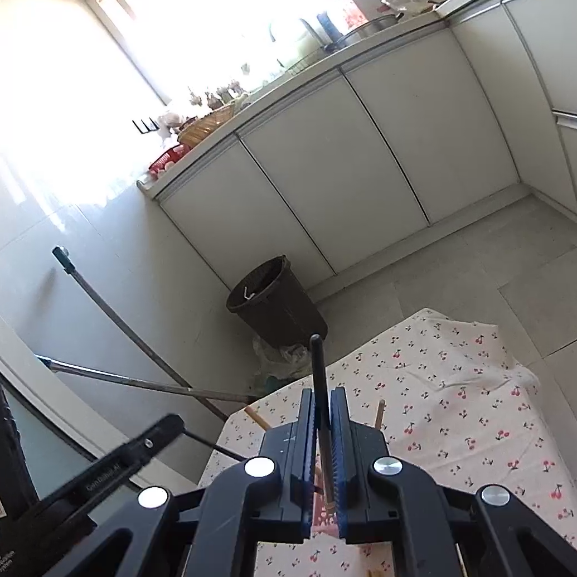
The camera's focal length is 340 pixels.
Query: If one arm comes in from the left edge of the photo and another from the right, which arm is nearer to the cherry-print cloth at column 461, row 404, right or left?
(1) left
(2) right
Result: (2) right
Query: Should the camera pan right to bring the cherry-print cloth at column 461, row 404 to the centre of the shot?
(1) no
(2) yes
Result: (2) yes
